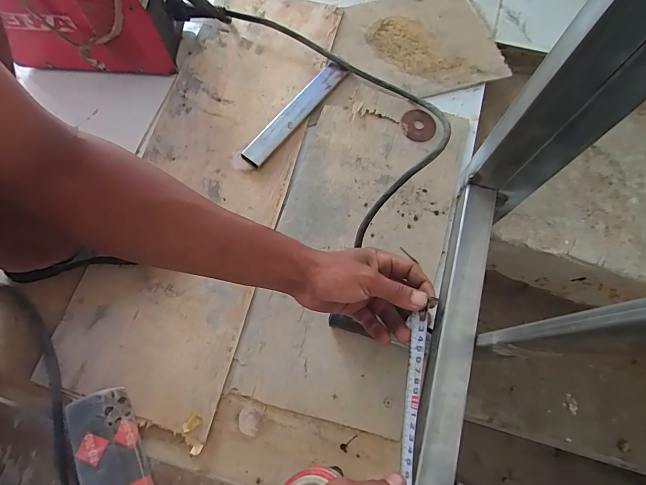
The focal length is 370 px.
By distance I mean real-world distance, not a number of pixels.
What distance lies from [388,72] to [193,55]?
0.33 metres

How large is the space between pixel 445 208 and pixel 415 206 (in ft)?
0.14

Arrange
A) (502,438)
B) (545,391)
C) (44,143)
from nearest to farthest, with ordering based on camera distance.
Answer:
(44,143) → (545,391) → (502,438)

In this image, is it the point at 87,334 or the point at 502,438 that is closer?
the point at 87,334

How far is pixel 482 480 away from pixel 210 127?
0.93 meters

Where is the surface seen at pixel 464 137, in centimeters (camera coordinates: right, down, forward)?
(22.3, -16.5, 57.7)

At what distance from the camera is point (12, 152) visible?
258mm

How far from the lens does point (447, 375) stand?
34.8 cm

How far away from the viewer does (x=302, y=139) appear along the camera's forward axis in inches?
22.33

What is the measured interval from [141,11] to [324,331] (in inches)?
19.43

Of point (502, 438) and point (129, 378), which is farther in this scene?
point (502, 438)

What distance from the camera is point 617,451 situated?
0.67m

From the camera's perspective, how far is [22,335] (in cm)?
46.6

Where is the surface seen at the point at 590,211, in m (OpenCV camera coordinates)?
(0.439, -0.050, 0.601)

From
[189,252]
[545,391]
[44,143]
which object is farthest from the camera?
[545,391]

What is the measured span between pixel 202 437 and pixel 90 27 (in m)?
0.58

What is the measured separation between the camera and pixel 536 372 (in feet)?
2.37

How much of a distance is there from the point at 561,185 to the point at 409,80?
30.9cm

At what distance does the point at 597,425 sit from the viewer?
0.68 metres

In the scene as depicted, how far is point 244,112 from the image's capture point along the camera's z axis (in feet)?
1.90

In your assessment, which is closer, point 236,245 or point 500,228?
point 236,245

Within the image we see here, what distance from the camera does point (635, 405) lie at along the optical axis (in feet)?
2.27

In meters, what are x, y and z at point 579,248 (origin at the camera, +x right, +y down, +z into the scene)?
(0.404, 0.009, 0.579)
